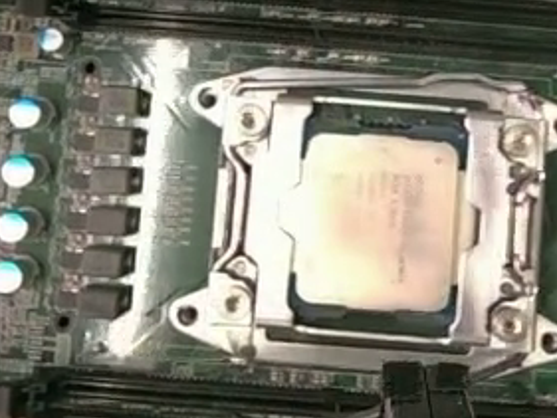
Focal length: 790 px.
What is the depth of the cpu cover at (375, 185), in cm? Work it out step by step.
Physical span ≈ 7.6 cm
Edge pixels: (365, 371), (381, 77)
Apparent span = √((381 - 365)² + (371 - 77)²) = 294 px
Distance = focal length × physical span / apparent span = 790 × 7.6 / 294 = 20.4 cm
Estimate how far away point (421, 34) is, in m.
0.208
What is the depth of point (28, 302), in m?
0.202
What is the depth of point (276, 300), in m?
0.196
